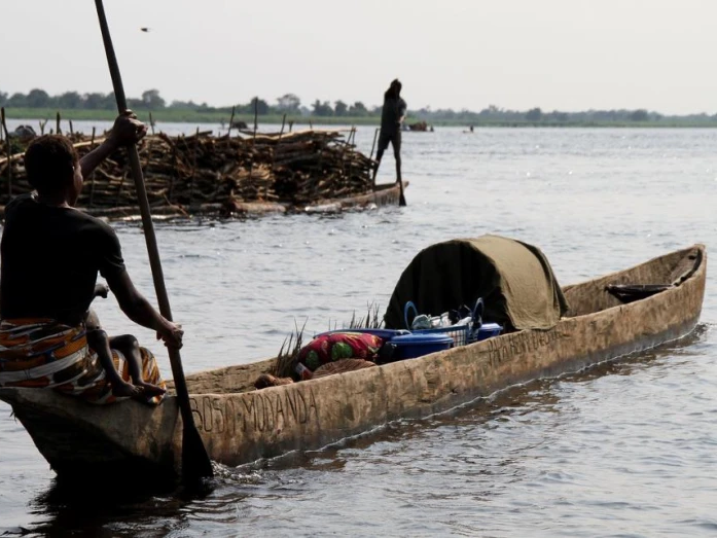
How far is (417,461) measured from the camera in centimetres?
1599

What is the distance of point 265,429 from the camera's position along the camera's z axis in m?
14.8

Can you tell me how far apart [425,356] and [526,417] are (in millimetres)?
1499

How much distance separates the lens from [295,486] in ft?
47.8

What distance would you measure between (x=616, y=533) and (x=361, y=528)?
139cm

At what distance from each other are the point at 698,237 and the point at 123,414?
39855 millimetres

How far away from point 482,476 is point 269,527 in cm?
262

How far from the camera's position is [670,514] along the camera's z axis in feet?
46.1

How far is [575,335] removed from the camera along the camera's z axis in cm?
2154

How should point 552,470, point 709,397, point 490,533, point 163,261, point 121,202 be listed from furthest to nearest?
point 121,202, point 163,261, point 709,397, point 552,470, point 490,533

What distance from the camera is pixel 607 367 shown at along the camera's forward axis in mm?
22481

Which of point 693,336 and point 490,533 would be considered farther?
point 693,336

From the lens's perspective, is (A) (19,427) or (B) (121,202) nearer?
(A) (19,427)

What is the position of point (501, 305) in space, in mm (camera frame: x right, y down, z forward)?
(1170, 295, 20006)

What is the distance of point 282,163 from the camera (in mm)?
56648

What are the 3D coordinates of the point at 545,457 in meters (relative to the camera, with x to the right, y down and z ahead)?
(1.26, 1.27, 16.52)

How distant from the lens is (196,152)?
167 ft

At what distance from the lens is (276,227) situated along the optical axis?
164 feet

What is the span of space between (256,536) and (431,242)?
34.7 metres

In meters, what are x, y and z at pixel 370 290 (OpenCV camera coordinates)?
(0.17, 0.29, 33.13)

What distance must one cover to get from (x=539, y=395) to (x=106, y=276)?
8.39 meters

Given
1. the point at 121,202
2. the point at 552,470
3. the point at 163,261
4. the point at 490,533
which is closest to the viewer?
the point at 490,533

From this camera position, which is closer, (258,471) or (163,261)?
(258,471)
